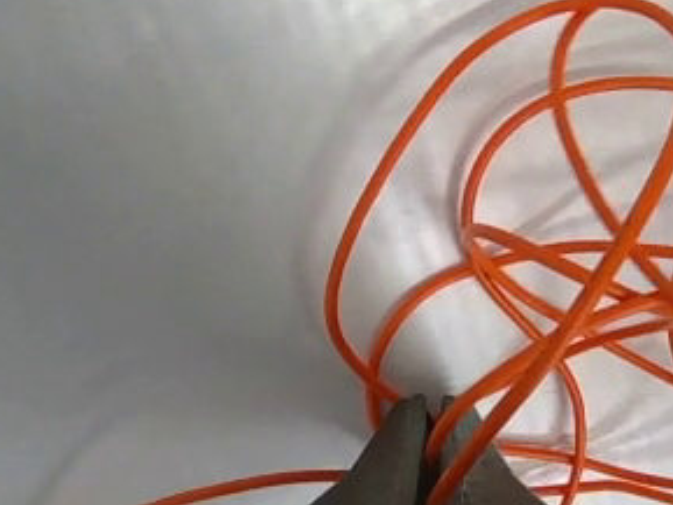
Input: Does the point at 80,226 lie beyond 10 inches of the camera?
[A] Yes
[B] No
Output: [B]
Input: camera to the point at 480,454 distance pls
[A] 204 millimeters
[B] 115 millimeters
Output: [B]
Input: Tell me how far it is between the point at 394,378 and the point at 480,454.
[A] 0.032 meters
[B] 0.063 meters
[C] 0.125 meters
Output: [A]
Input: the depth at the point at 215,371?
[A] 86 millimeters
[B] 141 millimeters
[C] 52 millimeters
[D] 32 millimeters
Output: [B]
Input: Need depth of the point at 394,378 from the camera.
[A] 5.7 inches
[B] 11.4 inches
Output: [A]
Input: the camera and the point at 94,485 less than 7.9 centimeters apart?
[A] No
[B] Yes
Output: [A]
